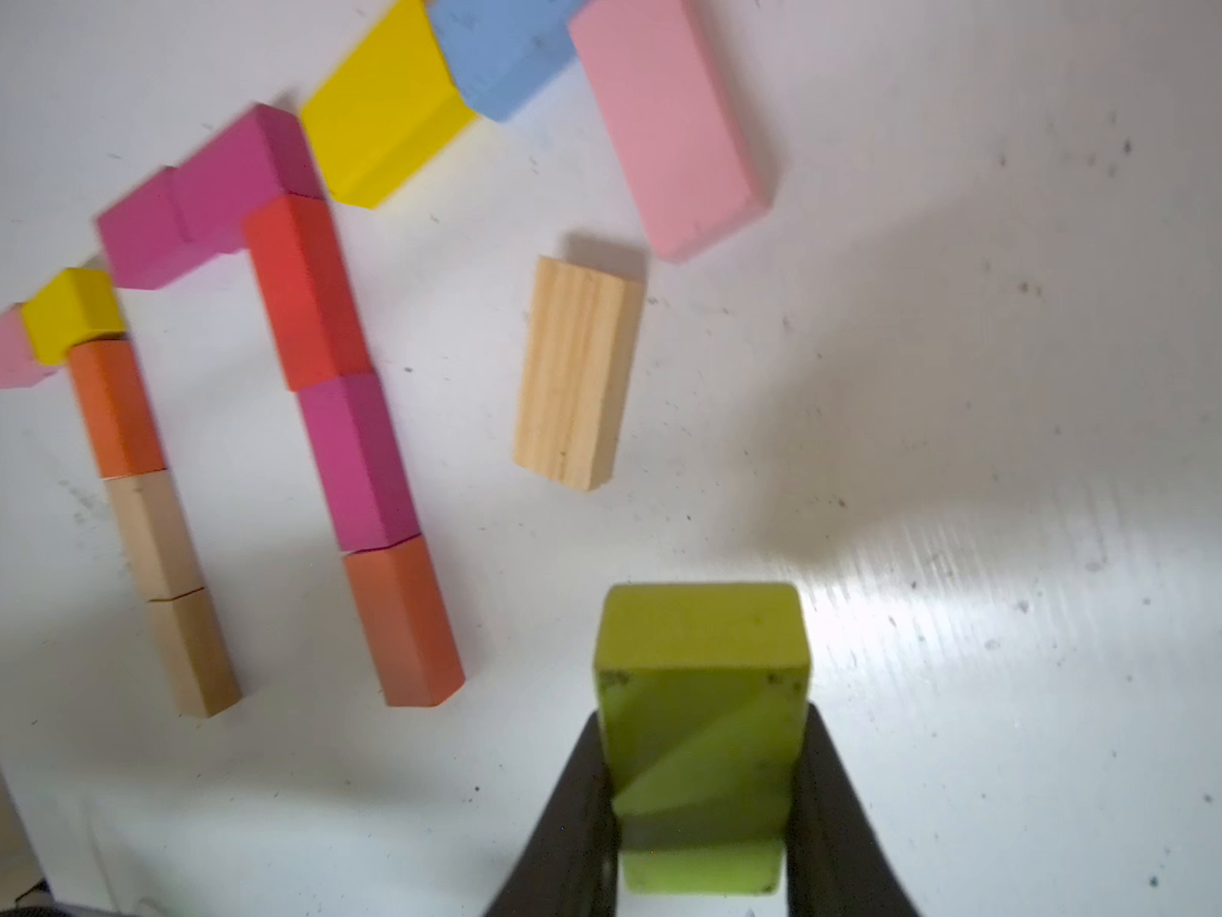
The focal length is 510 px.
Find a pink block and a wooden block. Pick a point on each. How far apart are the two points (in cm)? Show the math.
Pink block: at (697, 192), depth ≈ 13.1 cm
Wooden block: at (585, 303), depth ≈ 14.3 cm
Difference across the image ≈ 3.9 cm
Depth difference = 14.3 − 13.1 = 1.2 cm
Distance = √(difference across the image² + depth difference²) = √(3.9² + 1.2²) = 4.1 cm
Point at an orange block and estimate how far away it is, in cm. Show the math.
Pixel: (392, 575)
Edges: (383, 549), (430, 705)
Size in the image = √((430 − 383)² + (705 − 549)²) = 163 px
Physical size ≈ 5.8 cm
Distance from the camera = focal length × physical size ÷ size in the image = 510 × 5.8 ÷ 163 = 18.1 cm
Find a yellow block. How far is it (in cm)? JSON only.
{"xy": [386, 109], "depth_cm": 15.7}
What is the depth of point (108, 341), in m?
0.243
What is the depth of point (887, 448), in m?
0.136
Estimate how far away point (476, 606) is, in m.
0.193
